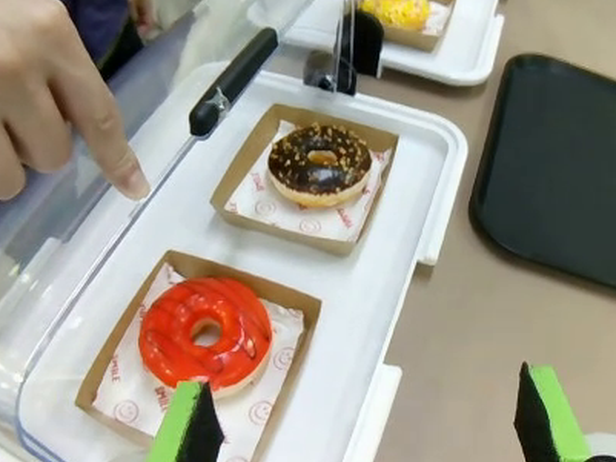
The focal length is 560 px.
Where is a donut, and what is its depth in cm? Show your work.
Position in the image: (318, 163)
Edges: (268, 165), (370, 165)
Size in pixels = 370 - 268 = 102 px
True size ≈ 9.3 cm
Distance from the camera = focal length × true size / size in pixels = 560 × 9.3 / 102 = 51.1 cm
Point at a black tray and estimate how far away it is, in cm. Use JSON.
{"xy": [589, 191], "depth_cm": 53.7}
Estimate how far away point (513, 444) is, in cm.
37.0
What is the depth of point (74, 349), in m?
0.400
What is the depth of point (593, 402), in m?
0.389
